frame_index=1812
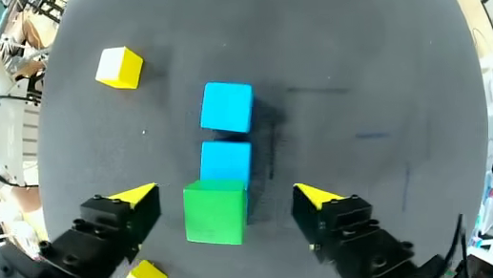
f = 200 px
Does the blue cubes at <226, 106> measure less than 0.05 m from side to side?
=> yes
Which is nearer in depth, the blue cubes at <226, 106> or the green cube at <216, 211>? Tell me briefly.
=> That would be the green cube.
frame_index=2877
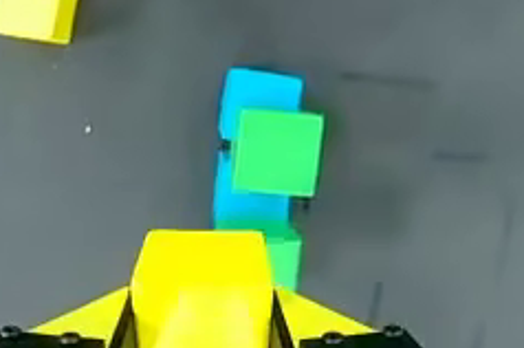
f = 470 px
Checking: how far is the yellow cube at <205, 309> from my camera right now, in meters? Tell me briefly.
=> About 0.093 m from the camera.
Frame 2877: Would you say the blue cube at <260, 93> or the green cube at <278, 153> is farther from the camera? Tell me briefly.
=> The blue cube is the farther one.
